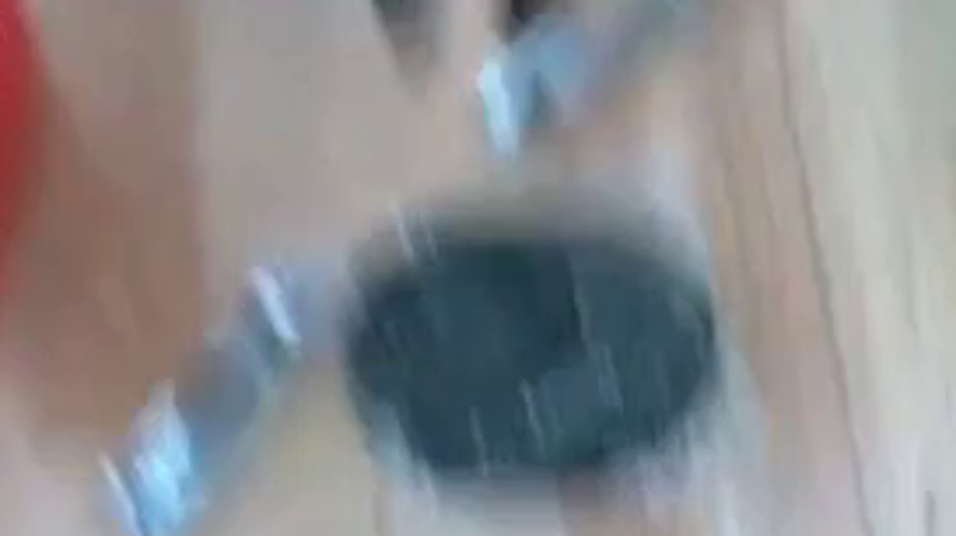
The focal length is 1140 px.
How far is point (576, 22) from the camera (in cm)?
32.2
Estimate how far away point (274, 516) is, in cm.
28.4
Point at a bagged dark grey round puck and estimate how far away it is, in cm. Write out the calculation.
Location: (537, 331)
Edges: (348, 352), (716, 352)
Apparent size = 716 - 348 = 368 px
Physical size ≈ 9.5 cm
Distance from the camera = focal length * physical size / apparent size = 1140 * 9.5 / 368 = 29.4 cm
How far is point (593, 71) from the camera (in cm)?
31.8
